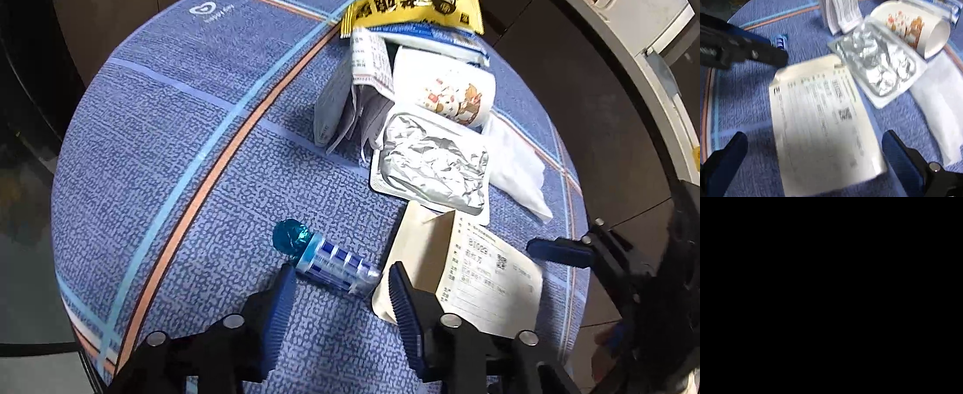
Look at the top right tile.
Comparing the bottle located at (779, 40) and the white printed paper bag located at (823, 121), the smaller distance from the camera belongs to the white printed paper bag.
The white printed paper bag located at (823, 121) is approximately 88 millimeters in width.
